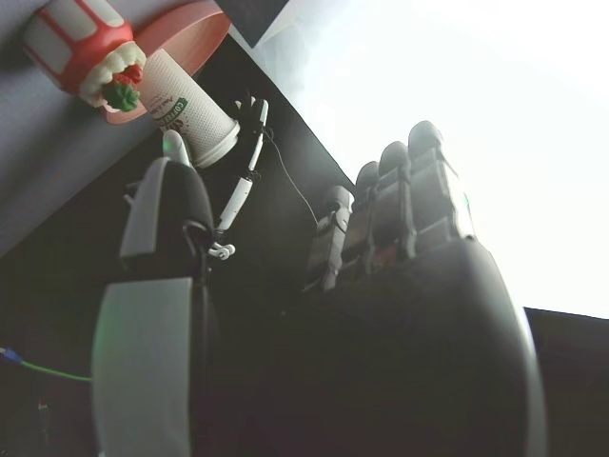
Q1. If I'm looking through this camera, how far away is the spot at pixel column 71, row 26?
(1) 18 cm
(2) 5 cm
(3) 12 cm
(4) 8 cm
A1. (1) 18 cm

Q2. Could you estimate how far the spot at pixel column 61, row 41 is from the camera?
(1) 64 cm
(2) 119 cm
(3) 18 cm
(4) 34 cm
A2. (3) 18 cm

